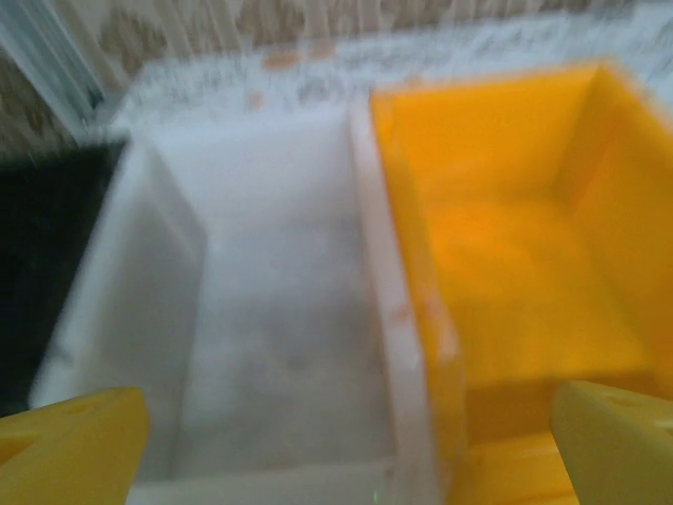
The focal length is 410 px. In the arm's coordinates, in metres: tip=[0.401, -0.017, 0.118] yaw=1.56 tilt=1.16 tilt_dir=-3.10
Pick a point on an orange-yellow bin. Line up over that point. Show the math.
Orange-yellow bin: pixel (515, 274)
Where the gripper would land: (365, 457)
Offset right in the image ~ 0.081 m
Offset up in the image ~ 0.098 m
Image right, in the arm's axes = (cos(yaw), sin(yaw)) = (cos(1.56), sin(1.56)) = (0.011, 1.000)
Image up, in the arm's axes = (-sin(yaw), cos(yaw)) = (-1.000, 0.011)
Move = offset right * image right + offset up * image up = 0.081 * (0.011, 1.000) + 0.098 * (-1.000, 0.011) = (-0.097, 0.082) m
New position = tip + move = (0.401, -0.017) + (-0.097, 0.082) = (0.304, 0.065) m
Distance to move = sqrt((-0.097)**2 + 0.082**2) = 0.127 m
Lined up to begin with (within 0.02 m)? 0.127 >= 0.02, so no
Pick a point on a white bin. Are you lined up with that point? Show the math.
White bin: pixel (274, 348)
Where the gripper would land: (365, 457)
Offset right in the image ~ -0.049 m
Offset up in the image ~ 0.065 m
Image right, in the arm's axes = (cos(yaw), sin(yaw)) = (cos(1.56), sin(1.56)) = (0.011, 1.000)
Image up, in the arm's axes = (-sin(yaw), cos(yaw)) = (-1.000, 0.011)
Move = offset right * image right + offset up * image up = -0.049 * (0.011, 1.000) + 0.065 * (-1.000, 0.011) = (-0.066, -0.048) m
New position = tip + move = (0.401, -0.017) + (-0.066, -0.048) = (0.335, -0.065) m
Distance to move = sqrt((-0.066)**2 + (-0.048)**2) = 0.082 m
Lined up (within 0.02 m)? 0.082 >= 0.02, so no
